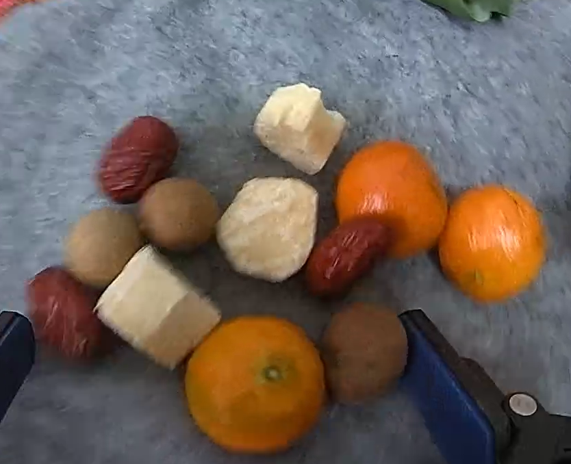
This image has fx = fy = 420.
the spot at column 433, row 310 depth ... 12.3 cm
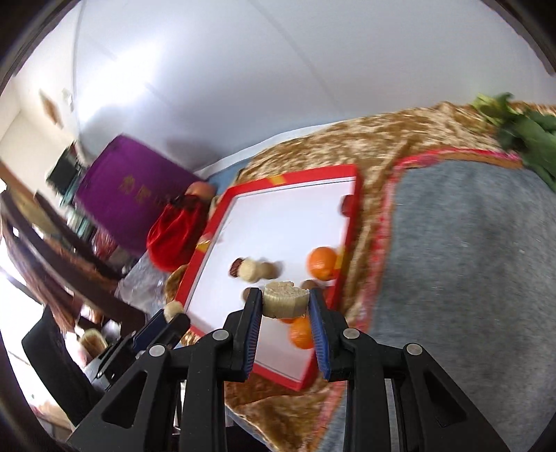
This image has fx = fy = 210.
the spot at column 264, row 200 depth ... 35.7 cm
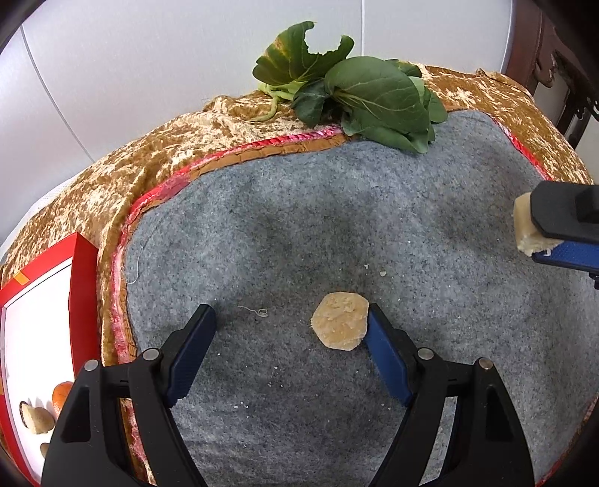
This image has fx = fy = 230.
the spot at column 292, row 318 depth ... 11.4 cm
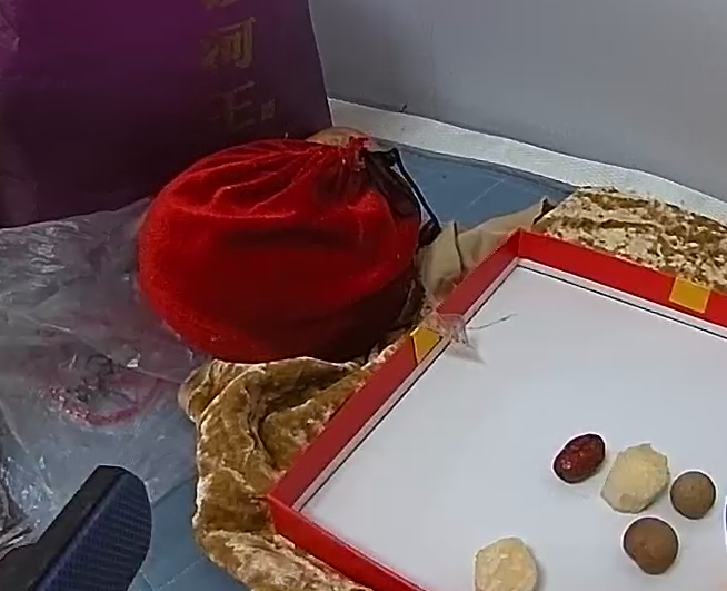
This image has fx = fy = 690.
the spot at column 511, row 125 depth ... 61.6 cm
